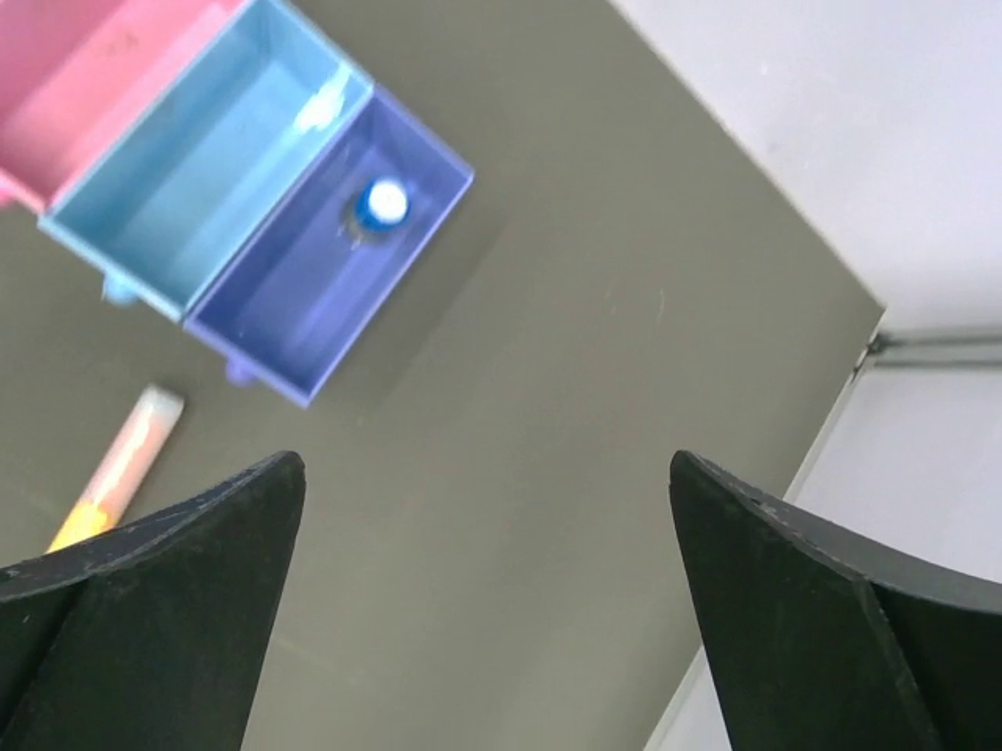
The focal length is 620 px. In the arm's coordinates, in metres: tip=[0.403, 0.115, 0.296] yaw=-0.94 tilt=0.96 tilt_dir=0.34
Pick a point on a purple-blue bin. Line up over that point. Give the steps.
Purple-blue bin: pixel (310, 277)
Going straight down, the gripper lands at: (330, 420)
Error right in the image ≈ -0.014 m
Error up in the image ≈ 0.092 m
Image right, in the arm's axes = (cos(yaw), sin(yaw)) = (cos(-0.94), sin(-0.94)) = (0.590, -0.808)
Image up, in the arm's axes = (-sin(yaw), cos(yaw)) = (0.808, 0.590)
Move = error right × image right + error up × image up = -0.014 × (0.590, -0.808) + 0.092 × (0.808, 0.590) = (0.066, 0.066) m
Goal = tip + move = (0.403, 0.115) + (0.066, 0.066) = (0.469, 0.181) m
Distance to move = √(0.066² + 0.066²) = 0.093 m
Lined up before moving (within 0.02 m)? 0.093 ≥ 0.02, so no
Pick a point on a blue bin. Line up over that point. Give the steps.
Blue bin: pixel (162, 215)
Going straight down, the gripper lands at: (330, 420)
Error right in the image ≈ -0.102 m
Error up in the image ≈ 0.124 m
Image right, in the arm's axes = (cos(yaw), sin(yaw)) = (cos(-0.94), sin(-0.94)) = (0.590, -0.808)
Image up, in the arm's axes = (-sin(yaw), cos(yaw)) = (0.808, 0.590)
Move = error right × image right + error up × image up = -0.102 × (0.590, -0.808) + 0.124 × (0.808, 0.590) = (0.040, 0.156) m
Goal = tip + move = (0.403, 0.115) + (0.040, 0.156) = (0.443, 0.271) m
Distance to move = √(0.040² + 0.156²) = 0.161 m
Lined up before moving (within 0.02 m)? 0.161 ≥ 0.02, so no
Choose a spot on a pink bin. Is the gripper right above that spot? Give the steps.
Pink bin: pixel (85, 63)
Going straight down, the gripper lands at: (330, 420)
Error right in the image ≈ -0.142 m
Error up in the image ≈ 0.206 m
Image right, in the arm's axes = (cos(yaw), sin(yaw)) = (cos(-0.94), sin(-0.94)) = (0.590, -0.808)
Image up, in the arm's axes = (-sin(yaw), cos(yaw)) = (0.808, 0.590)
Move = error right × image right + error up × image up = -0.142 × (0.590, -0.808) + 0.206 × (0.808, 0.590) = (0.083, 0.236) m
Goal = tip + move = (0.403, 0.115) + (0.083, 0.236) = (0.486, 0.351) m
Distance to move = √(0.083² + 0.236²) = 0.250 m
Lined up (within 0.02 m)? 0.250 ≥ 0.02, so no
